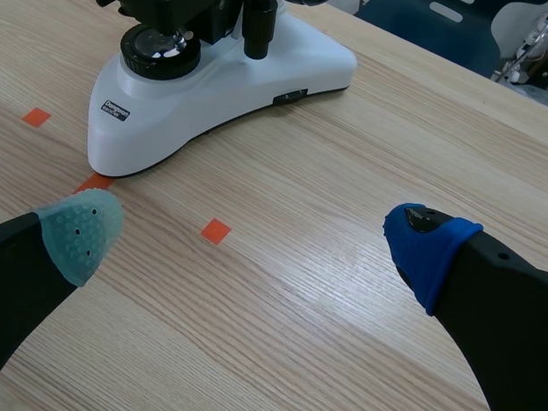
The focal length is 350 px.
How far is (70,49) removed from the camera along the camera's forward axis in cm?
38.8

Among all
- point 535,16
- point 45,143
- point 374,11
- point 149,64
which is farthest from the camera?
point 535,16

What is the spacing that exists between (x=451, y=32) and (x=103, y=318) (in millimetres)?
1188

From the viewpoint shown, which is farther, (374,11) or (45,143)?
(374,11)

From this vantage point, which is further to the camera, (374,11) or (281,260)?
(374,11)

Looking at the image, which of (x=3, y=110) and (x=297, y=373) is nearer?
(x=297, y=373)

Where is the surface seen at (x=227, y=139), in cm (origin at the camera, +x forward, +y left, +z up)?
(35.6, 4.8, 6.8)

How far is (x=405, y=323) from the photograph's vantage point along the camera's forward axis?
286mm

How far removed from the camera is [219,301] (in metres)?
0.275

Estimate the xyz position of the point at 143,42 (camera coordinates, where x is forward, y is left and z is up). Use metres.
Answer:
(0.278, 0.105, 0.131)

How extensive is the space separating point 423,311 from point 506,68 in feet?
5.509

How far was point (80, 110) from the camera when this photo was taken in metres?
0.348

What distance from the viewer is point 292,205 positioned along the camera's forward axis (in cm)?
32.8

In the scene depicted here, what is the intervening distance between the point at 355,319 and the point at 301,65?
0.253m

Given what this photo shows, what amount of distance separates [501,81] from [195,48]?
1670 mm

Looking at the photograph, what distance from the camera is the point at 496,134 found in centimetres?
41.5

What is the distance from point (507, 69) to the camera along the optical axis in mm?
1500

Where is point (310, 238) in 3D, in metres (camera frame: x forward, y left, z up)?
(0.313, -0.033, -0.030)

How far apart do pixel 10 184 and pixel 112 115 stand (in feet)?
0.373

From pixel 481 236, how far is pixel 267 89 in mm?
295

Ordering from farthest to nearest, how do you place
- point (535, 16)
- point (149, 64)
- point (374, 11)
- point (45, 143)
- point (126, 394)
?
point (535, 16), point (374, 11), point (45, 143), point (149, 64), point (126, 394)

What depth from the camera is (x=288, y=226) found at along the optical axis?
316mm

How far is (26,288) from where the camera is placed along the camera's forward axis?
0.083m
